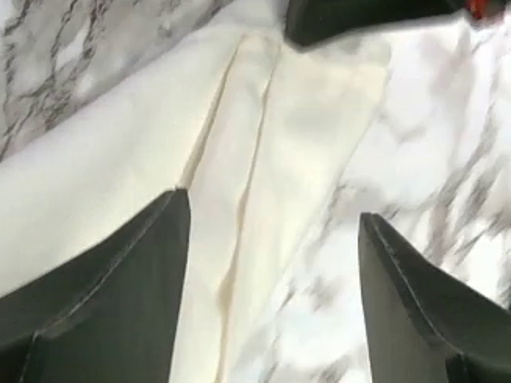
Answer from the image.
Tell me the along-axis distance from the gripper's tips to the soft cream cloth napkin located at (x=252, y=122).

9.2 centimetres.

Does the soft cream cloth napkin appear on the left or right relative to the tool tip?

Left.

